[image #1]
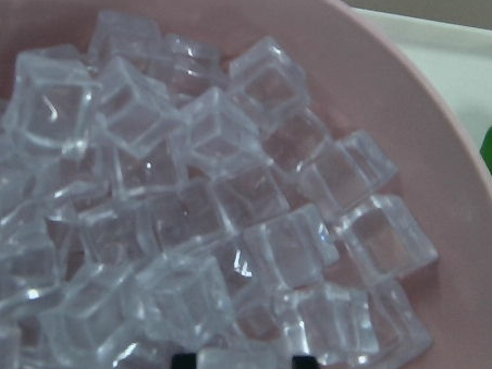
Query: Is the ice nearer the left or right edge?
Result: right
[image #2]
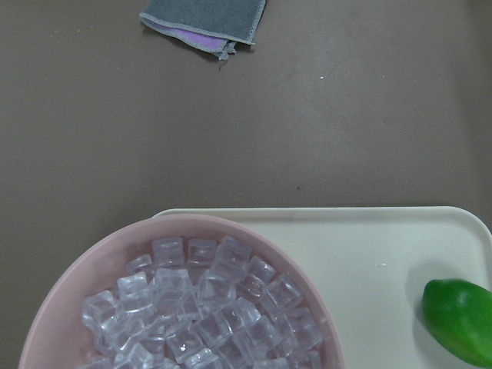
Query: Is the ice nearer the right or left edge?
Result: left
